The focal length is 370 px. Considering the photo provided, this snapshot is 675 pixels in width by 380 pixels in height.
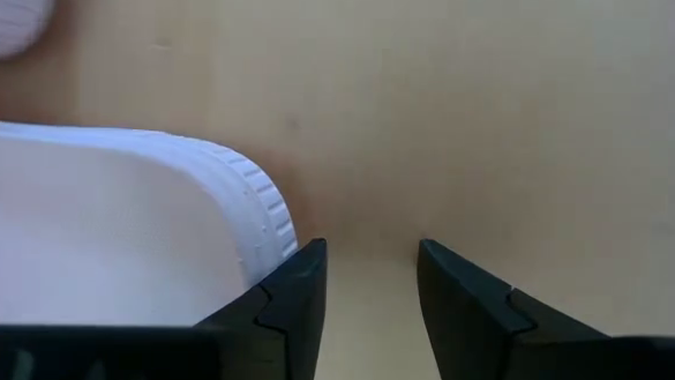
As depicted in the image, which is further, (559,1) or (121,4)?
(121,4)

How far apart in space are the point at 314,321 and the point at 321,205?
0.122ft

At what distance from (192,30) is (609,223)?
12.3 cm

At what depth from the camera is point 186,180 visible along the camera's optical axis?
0.323ft

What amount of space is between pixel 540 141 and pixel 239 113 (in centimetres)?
8.1

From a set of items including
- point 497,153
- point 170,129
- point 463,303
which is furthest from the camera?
point 170,129

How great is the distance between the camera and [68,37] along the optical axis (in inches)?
4.62

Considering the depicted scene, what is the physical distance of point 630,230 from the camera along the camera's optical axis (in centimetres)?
9.0

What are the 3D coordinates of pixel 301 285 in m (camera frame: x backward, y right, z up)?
(-0.074, -0.007, -0.019)

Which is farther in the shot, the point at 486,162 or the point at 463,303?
the point at 486,162

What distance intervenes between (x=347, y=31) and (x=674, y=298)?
10.6cm

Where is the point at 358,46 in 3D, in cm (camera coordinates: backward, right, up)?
(-9.8, 0.5, 3.7)

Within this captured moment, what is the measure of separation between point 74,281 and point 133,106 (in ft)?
0.194

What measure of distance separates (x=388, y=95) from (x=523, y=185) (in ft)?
0.136

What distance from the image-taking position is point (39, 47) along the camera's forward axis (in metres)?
0.120

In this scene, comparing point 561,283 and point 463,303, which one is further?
point 561,283

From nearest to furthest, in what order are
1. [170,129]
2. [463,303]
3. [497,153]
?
[463,303]
[497,153]
[170,129]

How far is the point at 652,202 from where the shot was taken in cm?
8.8

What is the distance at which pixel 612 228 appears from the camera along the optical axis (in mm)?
91

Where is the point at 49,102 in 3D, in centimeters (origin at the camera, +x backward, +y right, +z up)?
(-12.3, -9.6, 2.9)

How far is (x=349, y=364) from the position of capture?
116mm

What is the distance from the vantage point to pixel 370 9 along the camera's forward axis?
0.313ft

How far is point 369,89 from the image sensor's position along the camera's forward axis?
3.90 inches
